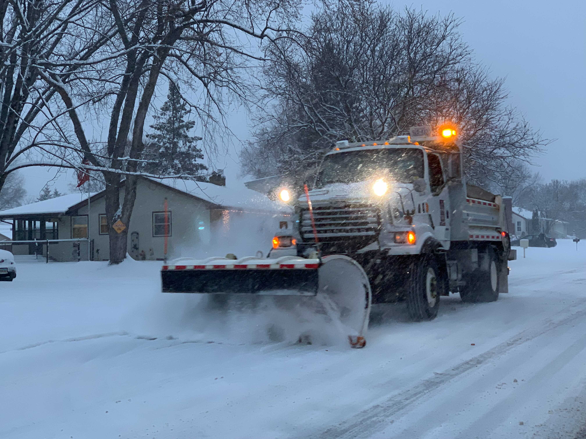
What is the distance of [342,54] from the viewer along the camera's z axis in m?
21.8

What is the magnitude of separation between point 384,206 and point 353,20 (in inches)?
517

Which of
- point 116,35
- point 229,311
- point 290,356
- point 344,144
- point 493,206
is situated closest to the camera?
point 290,356

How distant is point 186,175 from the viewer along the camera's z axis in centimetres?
1480

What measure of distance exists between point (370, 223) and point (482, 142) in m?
16.4

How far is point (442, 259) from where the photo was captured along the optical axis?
8.78 m

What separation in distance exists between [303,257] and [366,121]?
15.9 metres

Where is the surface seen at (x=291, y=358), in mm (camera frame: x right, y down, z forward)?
(-20, 1448, 6109)

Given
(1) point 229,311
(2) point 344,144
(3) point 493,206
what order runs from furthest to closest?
(3) point 493,206 → (2) point 344,144 → (1) point 229,311

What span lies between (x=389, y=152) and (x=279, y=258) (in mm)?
3397

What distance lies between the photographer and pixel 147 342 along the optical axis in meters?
7.04

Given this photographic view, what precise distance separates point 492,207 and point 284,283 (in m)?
6.49

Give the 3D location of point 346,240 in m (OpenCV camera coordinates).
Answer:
(0.72, 0.29, 7.86)

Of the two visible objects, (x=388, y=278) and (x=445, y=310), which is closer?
(x=388, y=278)

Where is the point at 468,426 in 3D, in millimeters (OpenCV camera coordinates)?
(1230, 1452, 4113)

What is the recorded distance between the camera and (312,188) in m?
9.37

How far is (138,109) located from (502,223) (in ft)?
44.3

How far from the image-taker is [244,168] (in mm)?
59812

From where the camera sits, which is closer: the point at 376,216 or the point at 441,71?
the point at 376,216

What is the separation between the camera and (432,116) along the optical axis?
2262 centimetres

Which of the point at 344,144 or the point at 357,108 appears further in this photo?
the point at 357,108

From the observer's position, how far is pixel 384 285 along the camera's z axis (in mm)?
7945

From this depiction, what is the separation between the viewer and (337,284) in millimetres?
7027
